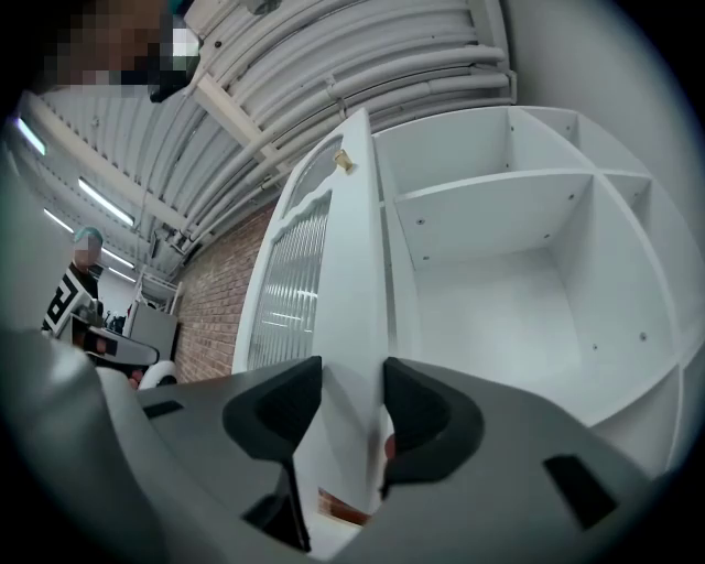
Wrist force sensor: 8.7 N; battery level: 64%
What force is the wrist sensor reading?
The wrist force sensor is reading 8.7 N.
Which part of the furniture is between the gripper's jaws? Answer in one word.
Door
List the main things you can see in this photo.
White cabinet, brick wall, ceiling pipes, lights, people
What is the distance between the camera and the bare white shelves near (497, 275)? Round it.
Approximately 13 inches
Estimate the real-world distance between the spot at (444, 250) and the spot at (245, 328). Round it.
Approximately 16 inches
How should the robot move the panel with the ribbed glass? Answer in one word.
Gently
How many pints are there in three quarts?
Six pints
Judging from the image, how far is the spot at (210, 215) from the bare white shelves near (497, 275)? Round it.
Approximately 86 inches
